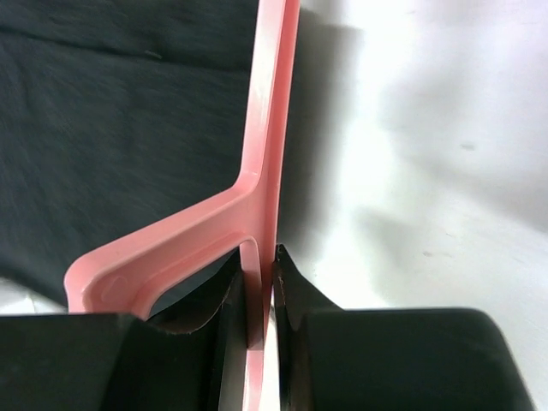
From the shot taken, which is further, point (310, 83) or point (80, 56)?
point (80, 56)

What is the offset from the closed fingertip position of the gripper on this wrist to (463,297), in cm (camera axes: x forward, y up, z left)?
(1.7, -2.5, -9.9)

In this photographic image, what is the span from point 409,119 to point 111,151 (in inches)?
9.03

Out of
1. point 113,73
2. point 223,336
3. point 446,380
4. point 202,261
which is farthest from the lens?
point 113,73

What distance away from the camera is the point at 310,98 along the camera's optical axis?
0.711 feet

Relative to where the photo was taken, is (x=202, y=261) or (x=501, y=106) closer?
(x=202, y=261)

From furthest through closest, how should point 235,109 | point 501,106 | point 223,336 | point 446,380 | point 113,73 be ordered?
1. point 113,73
2. point 235,109
3. point 501,106
4. point 223,336
5. point 446,380

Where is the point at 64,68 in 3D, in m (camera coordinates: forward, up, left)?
(0.284, 0.118, 0.179)

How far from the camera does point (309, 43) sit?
20.5 centimetres

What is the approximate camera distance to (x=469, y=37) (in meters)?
0.13

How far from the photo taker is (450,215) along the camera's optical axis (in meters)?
0.16

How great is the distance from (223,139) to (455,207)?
143mm

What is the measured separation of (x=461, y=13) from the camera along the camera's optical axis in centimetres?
13.3

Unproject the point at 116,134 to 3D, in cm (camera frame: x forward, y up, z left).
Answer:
(27.0, 5.9, 12.7)

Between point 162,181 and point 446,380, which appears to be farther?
point 162,181

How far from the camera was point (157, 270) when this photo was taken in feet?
0.29

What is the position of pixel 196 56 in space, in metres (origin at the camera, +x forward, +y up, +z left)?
(0.216, 0.097, 0.051)

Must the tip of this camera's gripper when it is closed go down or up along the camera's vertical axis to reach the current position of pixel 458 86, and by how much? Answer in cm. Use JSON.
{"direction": "up", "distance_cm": 7.1}

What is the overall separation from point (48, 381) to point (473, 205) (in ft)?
0.54

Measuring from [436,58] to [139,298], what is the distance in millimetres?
150

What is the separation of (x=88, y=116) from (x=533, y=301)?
1.057 feet

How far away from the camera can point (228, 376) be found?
7.9cm

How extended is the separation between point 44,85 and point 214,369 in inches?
13.32

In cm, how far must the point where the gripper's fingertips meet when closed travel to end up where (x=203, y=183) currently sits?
10.8

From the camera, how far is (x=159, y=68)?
0.759 feet

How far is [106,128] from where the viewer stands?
27.5 centimetres

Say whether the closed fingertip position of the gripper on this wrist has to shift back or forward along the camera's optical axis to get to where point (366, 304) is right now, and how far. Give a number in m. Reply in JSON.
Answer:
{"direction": "forward", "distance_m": 0.081}
